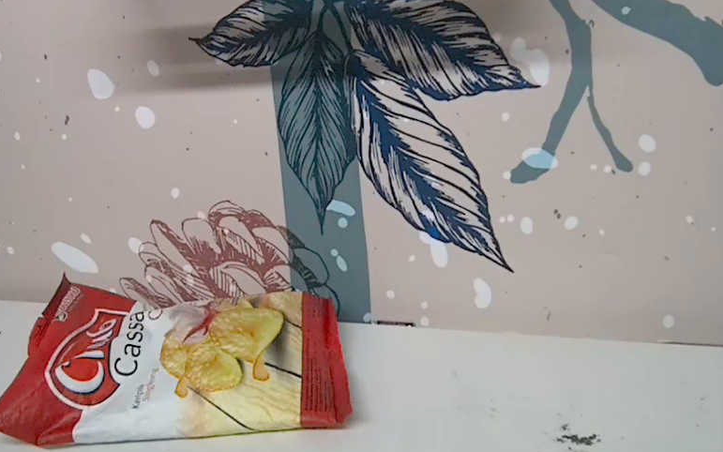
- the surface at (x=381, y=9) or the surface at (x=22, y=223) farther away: the surface at (x=22, y=223)
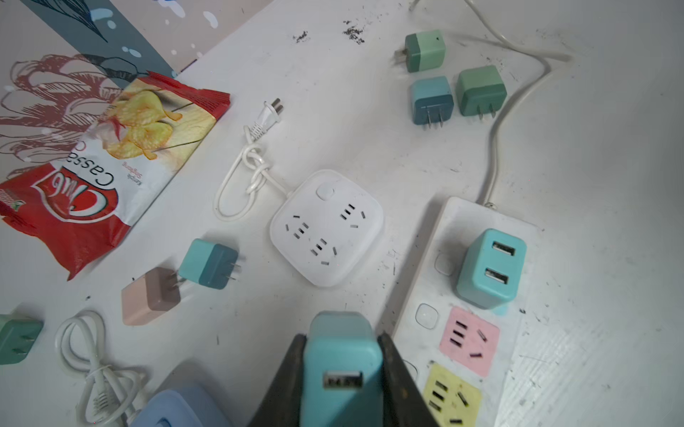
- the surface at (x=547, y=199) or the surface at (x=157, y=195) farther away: the surface at (x=157, y=195)
